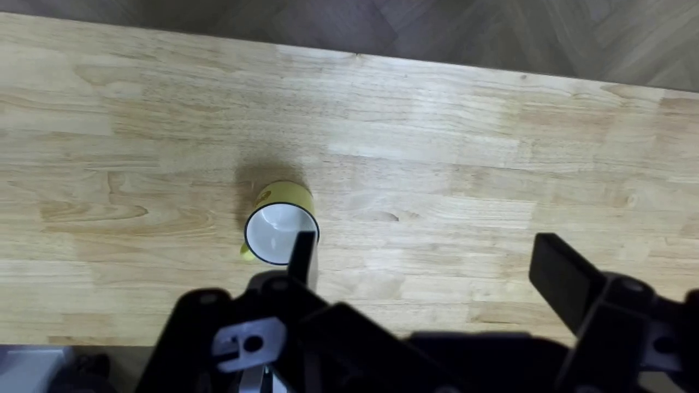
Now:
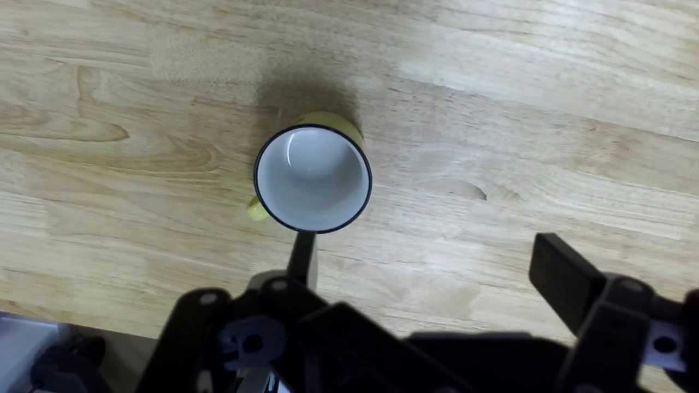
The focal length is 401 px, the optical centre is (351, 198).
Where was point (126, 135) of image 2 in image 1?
[146, 211]
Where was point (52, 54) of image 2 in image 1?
[88, 166]
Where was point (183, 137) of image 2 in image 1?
[187, 207]
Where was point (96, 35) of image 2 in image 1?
[119, 151]
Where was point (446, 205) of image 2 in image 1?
[373, 227]
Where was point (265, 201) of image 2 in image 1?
[253, 249]
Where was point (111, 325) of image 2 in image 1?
[145, 341]
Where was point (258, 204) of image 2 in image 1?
[248, 250]
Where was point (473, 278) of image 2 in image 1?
[399, 271]
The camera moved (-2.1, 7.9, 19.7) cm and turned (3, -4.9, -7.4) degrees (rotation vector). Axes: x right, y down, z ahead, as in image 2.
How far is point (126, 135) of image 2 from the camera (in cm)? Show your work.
Same point in image 1: (146, 211)
Lens distortion: small
Without the rotation = (146, 211) rotated by (-3, 4.9, 7.4) degrees = (186, 208)
Parallax in y = 208 − 135 = 73 px
Pixels from centre = 208 − 198 = 10 px
Depth = (focal length × move down − pixels from centre × move ahead) / parallax = (401 × 7.9 − 10 × 19.7) / 73 = (3167.9 − 197) / 73 = 2970.9 / 73 = 40.7 cm
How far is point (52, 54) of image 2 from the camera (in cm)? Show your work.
Same point in image 1: (88, 166)
Lens distortion: small
Without the rotation = (88, 166) rotated by (-3, 4.9, 7.4) degrees = (140, 158)
Parallax in y = 158 − 54 = 104 px
Pixels from centre = 158 − 198 = -40 px
Depth = (focal length × move down − pixels from centre × move ahead) / parallax = (401 × 7.9 − (-40) × 19.7) / 104 = (3167.9 − (-788)) / 104 = 3955.9 / 104 = 38.0 cm
